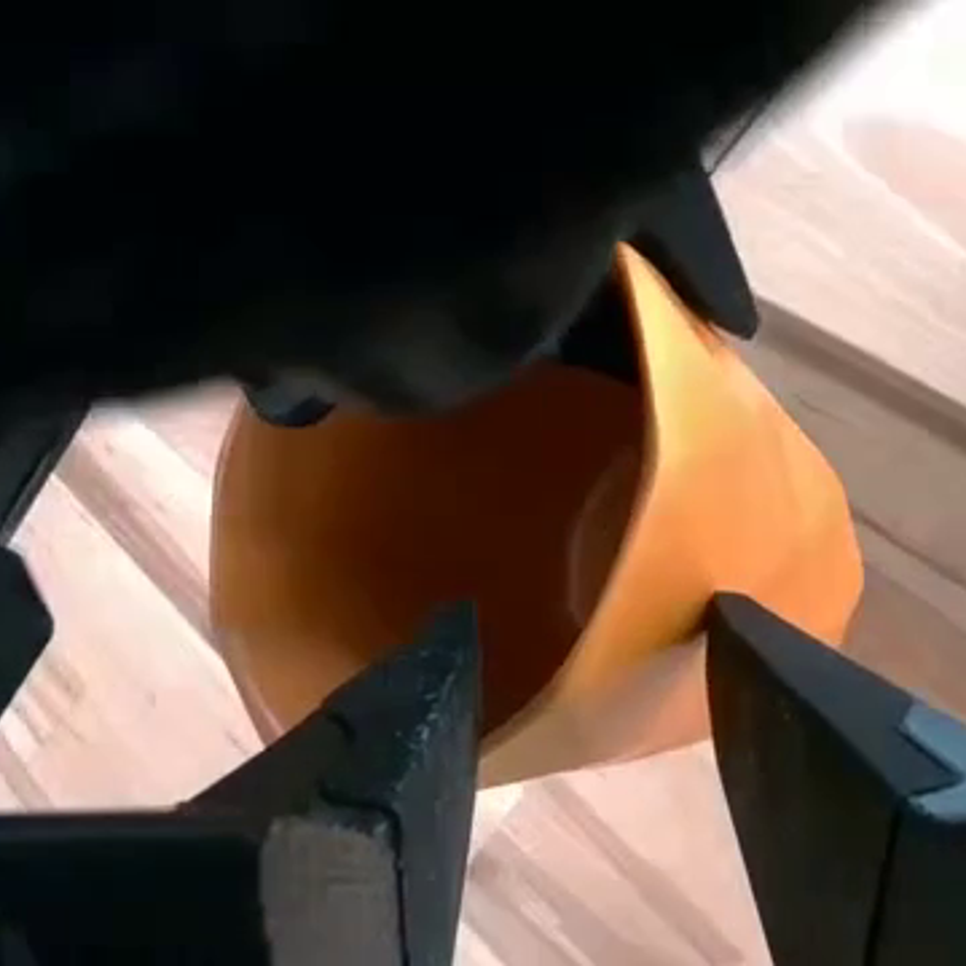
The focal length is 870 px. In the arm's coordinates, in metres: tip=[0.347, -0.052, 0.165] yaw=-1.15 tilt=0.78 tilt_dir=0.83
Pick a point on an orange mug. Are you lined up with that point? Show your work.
Orange mug: at (532, 521)
Where the gripper would land if it went straight down: (599, 632)
Error right in the picture ~ -0.025 m
Error up in the picture ~ 0.030 m
Picture right, in the arm's axes = (cos(yaw), sin(yaw)) = (cos(-1.15), sin(-1.15)) = (0.408, -0.913)
Picture up, in the arm's axes = (-sin(yaw), cos(yaw)) = (0.913, 0.408)
Move = error right * picture right + error up * picture up = -0.025 * (0.408, -0.913) + 0.030 * (0.913, 0.408) = (0.017, 0.035) m
Target = tip + move = (0.347, -0.052) + (0.017, 0.035) = (0.364, -0.017) m
Distance to move = sqrt(0.017**2 + 0.035**2) = 0.039 m
Lined up (within 0.02 m)? 0.039 >= 0.02, so no
